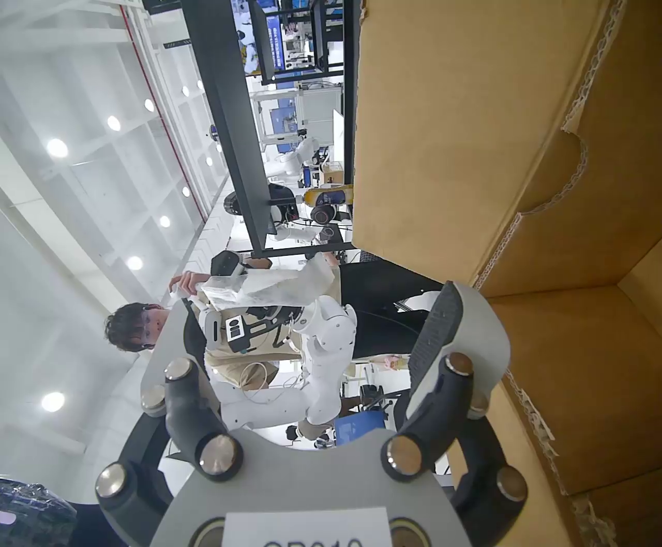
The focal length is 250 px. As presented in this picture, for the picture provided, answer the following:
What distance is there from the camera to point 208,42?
0.47m

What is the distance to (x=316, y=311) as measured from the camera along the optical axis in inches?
18.10

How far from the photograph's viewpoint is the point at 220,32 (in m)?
0.55

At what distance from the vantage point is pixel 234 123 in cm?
59.6

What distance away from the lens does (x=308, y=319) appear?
46.0 cm

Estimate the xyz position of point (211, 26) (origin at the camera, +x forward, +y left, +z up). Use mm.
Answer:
(487, 215, 528)

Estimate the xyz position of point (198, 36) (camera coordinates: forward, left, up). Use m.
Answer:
(0.440, 0.216, 0.457)

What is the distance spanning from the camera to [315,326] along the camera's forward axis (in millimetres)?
467

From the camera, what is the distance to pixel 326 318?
1.554 feet

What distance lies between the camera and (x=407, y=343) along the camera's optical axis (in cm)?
78.5

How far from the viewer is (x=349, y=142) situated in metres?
0.84
